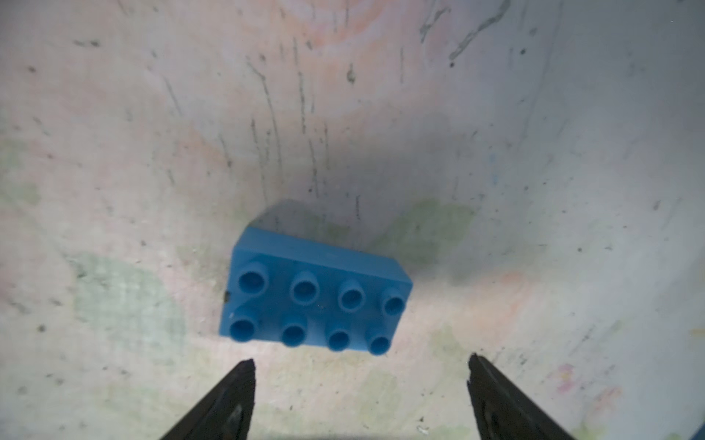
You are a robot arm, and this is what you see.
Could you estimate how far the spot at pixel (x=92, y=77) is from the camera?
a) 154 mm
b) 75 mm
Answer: b
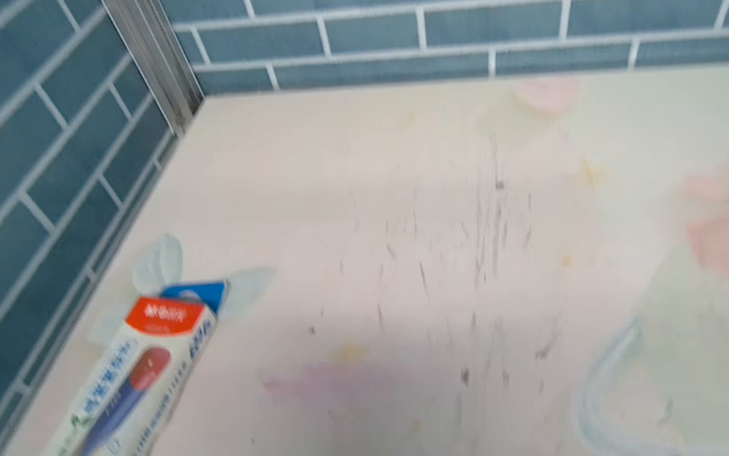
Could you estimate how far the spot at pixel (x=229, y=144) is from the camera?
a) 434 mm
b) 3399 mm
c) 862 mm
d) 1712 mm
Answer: a
